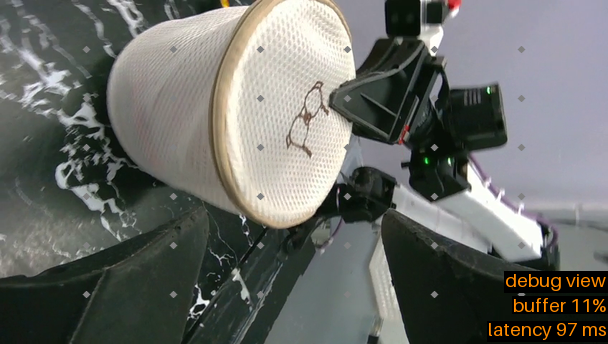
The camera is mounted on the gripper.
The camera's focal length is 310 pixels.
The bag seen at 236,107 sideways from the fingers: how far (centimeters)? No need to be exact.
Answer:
Roughly 3 cm to the left for the bag seen at 236,107.
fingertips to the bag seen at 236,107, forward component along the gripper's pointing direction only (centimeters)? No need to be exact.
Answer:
About 5 cm.
